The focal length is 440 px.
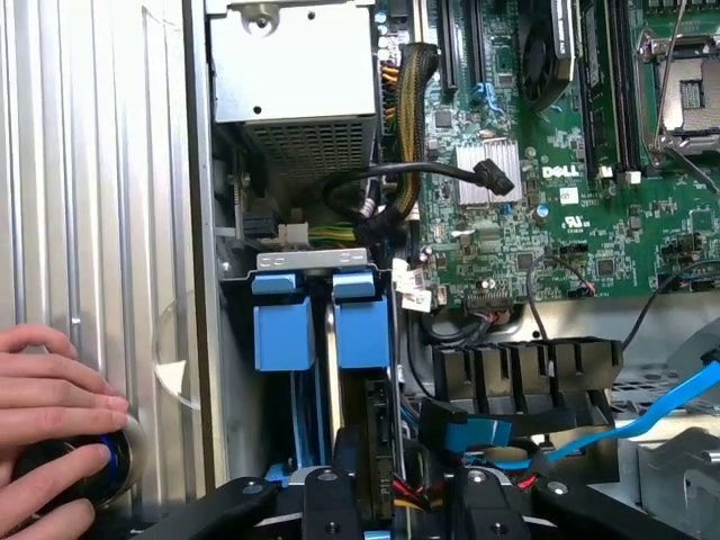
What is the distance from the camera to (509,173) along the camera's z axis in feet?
1.013

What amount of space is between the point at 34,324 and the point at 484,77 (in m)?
0.364

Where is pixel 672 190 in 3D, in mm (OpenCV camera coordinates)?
(231, -62, 323)

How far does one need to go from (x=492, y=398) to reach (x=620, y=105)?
240 millimetres

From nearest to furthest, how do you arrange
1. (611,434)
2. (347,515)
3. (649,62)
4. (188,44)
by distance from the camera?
(347,515), (188,44), (611,434), (649,62)

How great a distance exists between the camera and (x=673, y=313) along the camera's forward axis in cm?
33.4

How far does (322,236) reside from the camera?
24.2 centimetres

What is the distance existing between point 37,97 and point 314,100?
0.303m

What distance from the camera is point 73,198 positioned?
34.4cm

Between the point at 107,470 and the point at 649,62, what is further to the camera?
the point at 649,62

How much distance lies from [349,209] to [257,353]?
0.163m

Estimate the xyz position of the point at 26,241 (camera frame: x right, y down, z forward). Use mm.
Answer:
(-260, -27, 342)

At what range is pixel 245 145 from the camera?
197 mm

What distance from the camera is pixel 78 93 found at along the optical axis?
0.347 metres

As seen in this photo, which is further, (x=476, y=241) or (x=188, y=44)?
(x=476, y=241)

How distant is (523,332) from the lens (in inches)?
13.11

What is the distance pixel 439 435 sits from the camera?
128mm

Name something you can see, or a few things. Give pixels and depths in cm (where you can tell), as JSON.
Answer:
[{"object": "blue SATA cable", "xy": [664, 411]}, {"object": "disk", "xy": [379, 449], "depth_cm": 18.2}]
